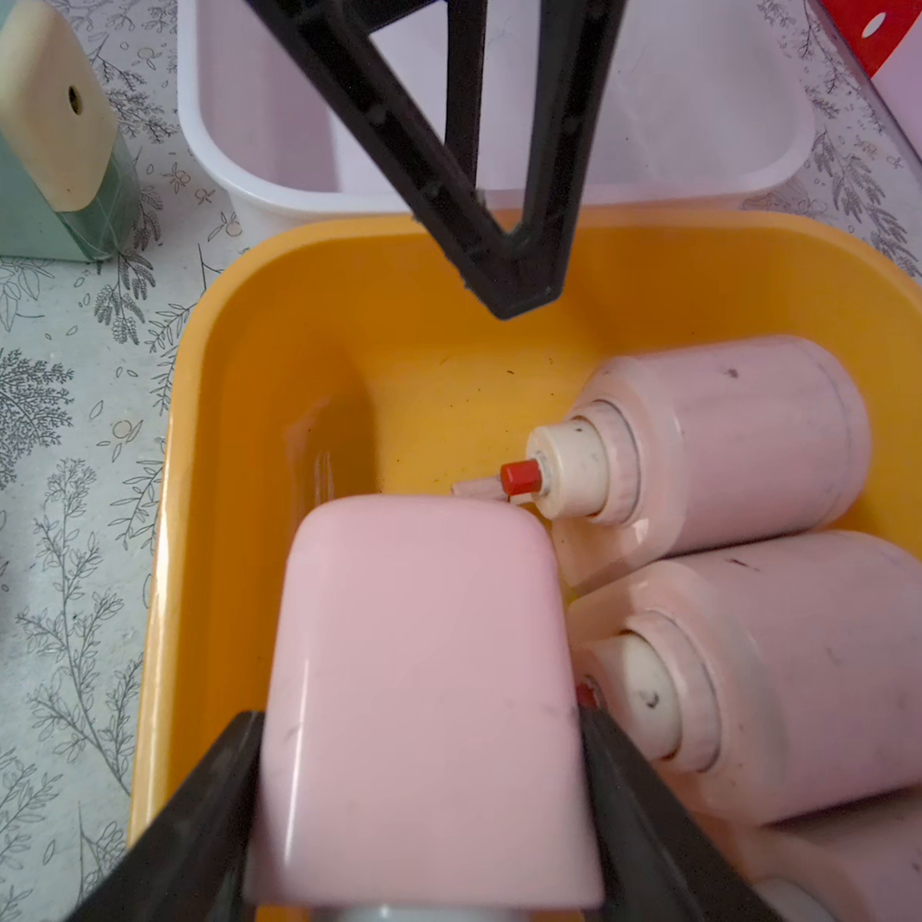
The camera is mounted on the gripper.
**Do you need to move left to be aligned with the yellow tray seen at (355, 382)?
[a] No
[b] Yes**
[b] Yes

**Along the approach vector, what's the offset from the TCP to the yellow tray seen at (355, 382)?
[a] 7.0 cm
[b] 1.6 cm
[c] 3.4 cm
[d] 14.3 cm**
[d] 14.3 cm

